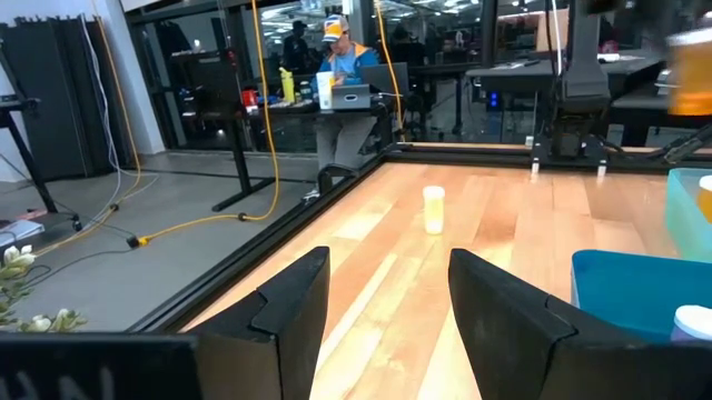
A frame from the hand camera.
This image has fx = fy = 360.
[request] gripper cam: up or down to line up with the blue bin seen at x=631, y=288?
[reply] Needs to go down.
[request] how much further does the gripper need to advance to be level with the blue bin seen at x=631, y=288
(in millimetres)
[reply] 156mm from the fingertips.
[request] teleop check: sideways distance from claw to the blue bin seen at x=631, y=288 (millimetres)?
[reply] It's 213mm to the right.
